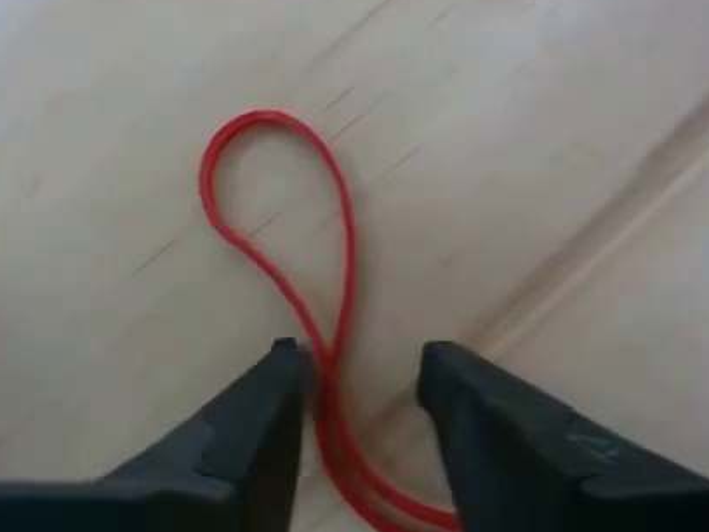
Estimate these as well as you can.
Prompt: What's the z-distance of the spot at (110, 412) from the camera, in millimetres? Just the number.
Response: 97

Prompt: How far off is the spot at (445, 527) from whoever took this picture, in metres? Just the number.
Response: 0.094

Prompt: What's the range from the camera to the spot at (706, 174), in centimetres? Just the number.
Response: 8.8

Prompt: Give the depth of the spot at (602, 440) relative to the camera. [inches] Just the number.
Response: 2.7

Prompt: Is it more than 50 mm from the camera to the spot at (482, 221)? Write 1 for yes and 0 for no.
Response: 1

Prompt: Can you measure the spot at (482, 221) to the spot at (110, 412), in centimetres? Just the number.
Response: 7.2

